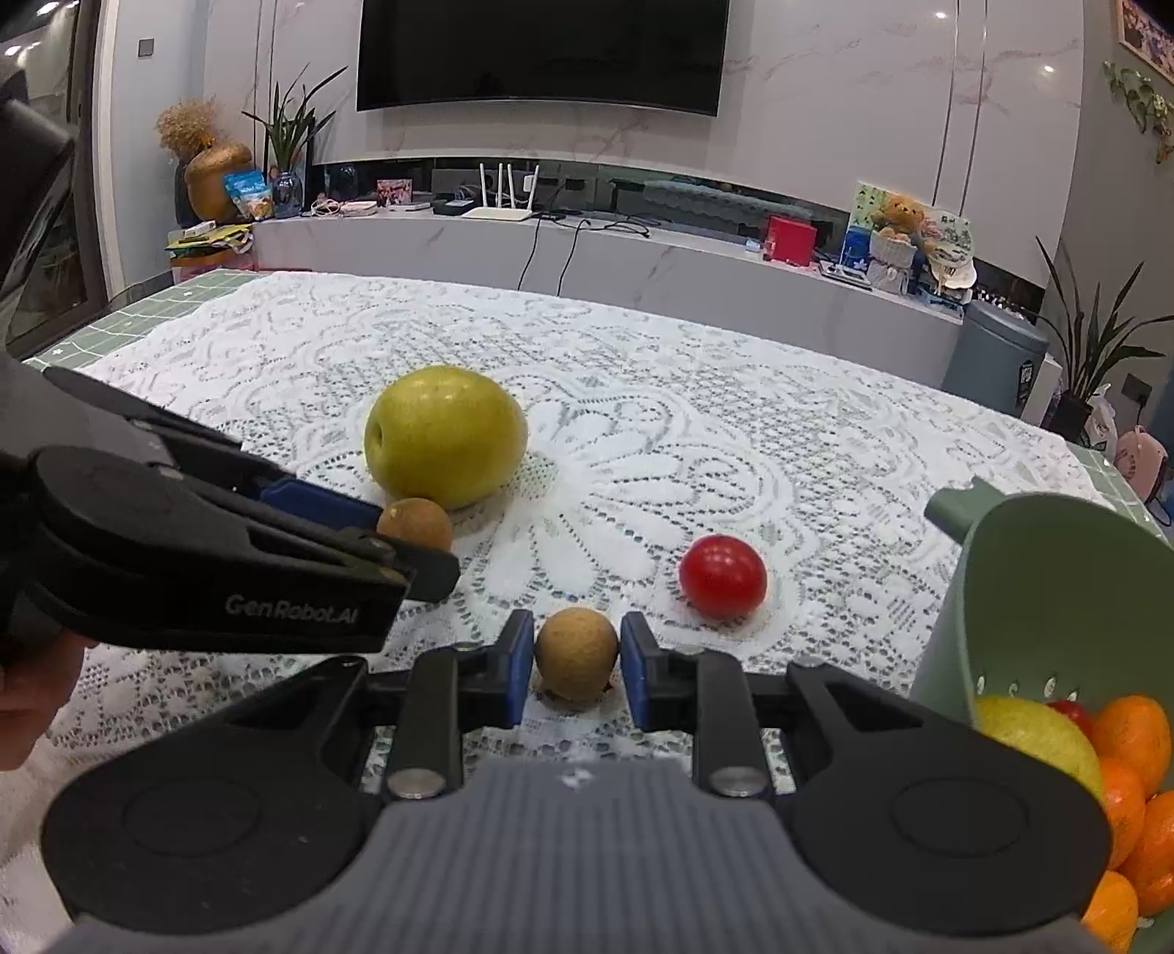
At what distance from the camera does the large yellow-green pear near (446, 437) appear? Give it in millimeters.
About 195 mm from the camera.
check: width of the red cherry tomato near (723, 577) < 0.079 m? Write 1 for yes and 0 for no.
1
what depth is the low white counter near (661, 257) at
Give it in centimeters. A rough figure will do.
Its depth is about 136 cm.
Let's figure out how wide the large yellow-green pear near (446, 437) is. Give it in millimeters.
My estimate is 64 mm.
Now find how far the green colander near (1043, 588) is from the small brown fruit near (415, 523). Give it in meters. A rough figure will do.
0.23 m
